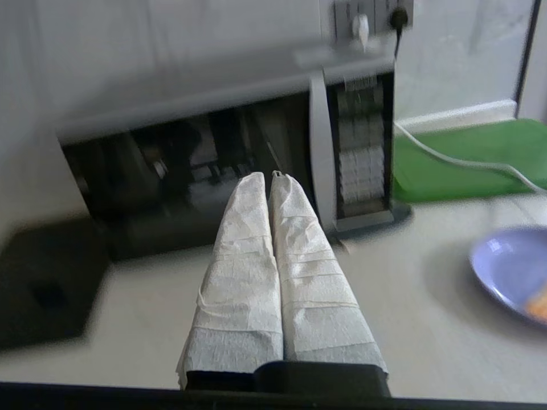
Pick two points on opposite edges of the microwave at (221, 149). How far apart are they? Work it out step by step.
True size ~ 47.1 cm
Edges: (70, 167), (391, 130)
Apparent size = sqrt((391 - 70)**2 + (167 - 130)**2) = 323 px
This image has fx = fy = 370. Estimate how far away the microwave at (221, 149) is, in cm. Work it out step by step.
Distance = focal length * true size / apparent size = 370 * 47.1 / 323 = 54.0 cm
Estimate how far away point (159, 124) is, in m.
0.521
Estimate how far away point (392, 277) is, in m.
0.545
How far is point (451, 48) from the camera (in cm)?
84.6
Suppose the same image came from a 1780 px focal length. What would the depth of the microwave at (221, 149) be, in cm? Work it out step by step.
Distance = focal length * true size / apparent size = 1780 * 47.1 / 323 = 259.6 cm
